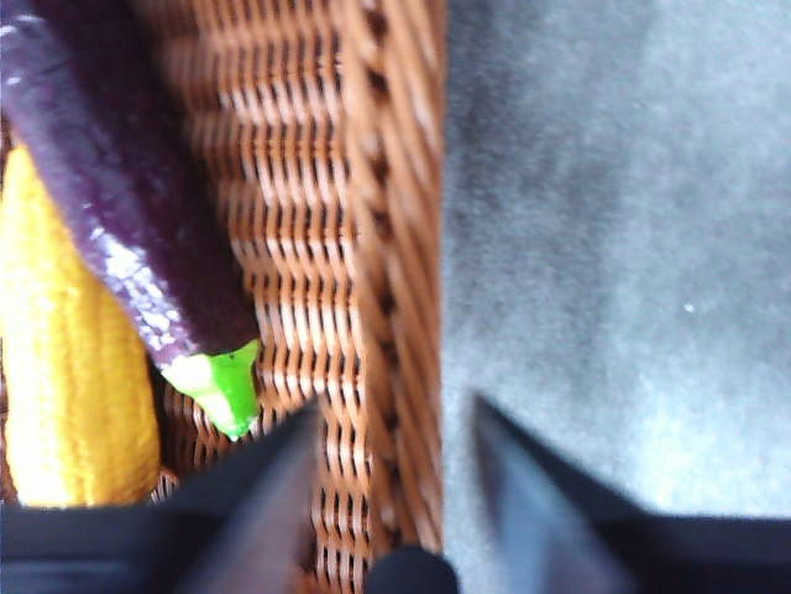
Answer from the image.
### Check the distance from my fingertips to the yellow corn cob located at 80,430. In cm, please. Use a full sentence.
Distance from the claw tips to the yellow corn cob located at 80,430 is estimated at 11.1 cm.

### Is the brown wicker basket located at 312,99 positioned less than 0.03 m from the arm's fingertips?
nope

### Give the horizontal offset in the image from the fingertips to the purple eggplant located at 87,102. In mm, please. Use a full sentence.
For the fingers to line up with the purple eggplant located at 87,102, the hand should shift 83 mm to the left.

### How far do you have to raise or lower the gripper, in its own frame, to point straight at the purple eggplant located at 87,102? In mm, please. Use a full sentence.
The TCP, moving up or down in the end effector's frame to center on the purple eggplant located at 87,102, needs to go 67 mm up.

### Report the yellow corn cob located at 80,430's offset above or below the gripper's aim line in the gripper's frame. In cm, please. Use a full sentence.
The up/down offset of the yellow corn cob located at 80,430 from the tool axis, in gripper coordinates, is 3.0 cm down.

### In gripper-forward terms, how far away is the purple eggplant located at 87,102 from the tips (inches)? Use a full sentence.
The gripper's remaining advance to be level with the purple eggplant located at 87,102 is 1.6 in.

